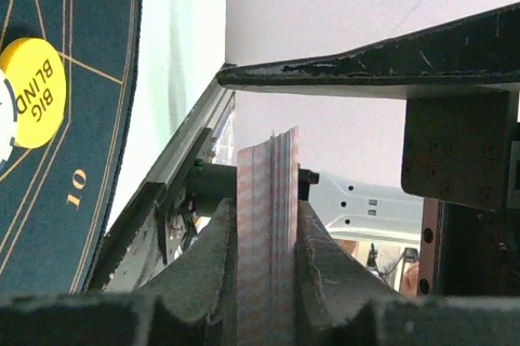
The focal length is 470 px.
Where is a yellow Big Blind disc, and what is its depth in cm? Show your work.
Pixel: (30, 64)
Edges: (24, 38), (47, 141)
Size in pixels = √((47 − 24)² + (141 − 38)²) = 106 px
Physical size ≈ 5.0 cm
Depth = focal length × physical size / size in pixels = 470 × 5.0 / 106 = 22.2 cm
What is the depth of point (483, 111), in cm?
15.0
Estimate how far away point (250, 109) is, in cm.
83.3
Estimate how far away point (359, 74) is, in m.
0.132
